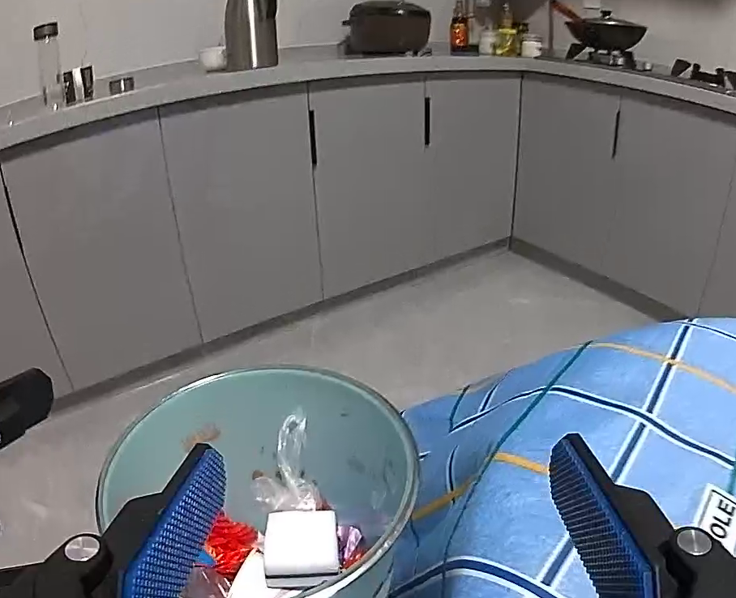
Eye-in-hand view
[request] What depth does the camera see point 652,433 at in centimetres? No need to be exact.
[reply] 29 cm
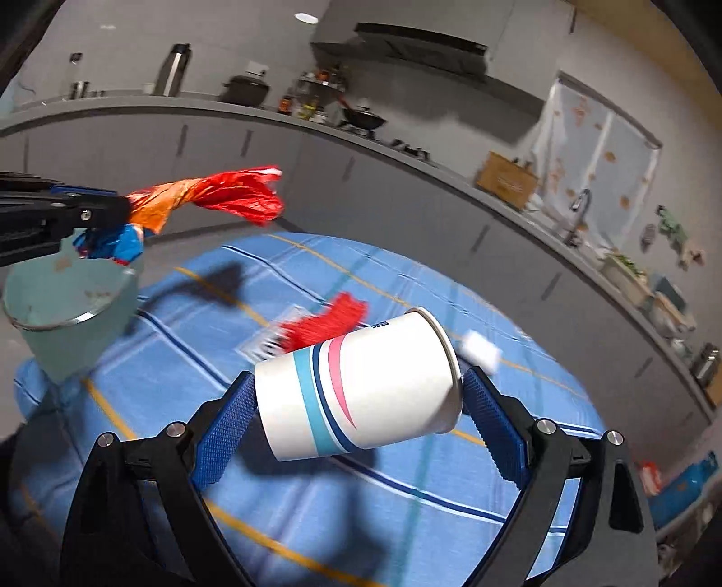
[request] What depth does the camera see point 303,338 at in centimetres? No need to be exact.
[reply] 22 cm
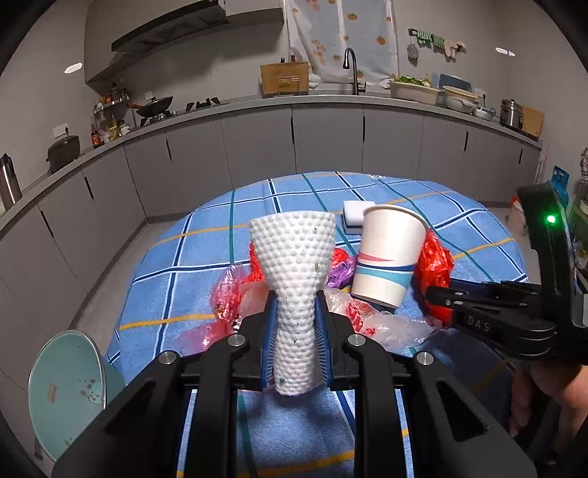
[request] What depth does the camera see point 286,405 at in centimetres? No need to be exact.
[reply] 14 cm
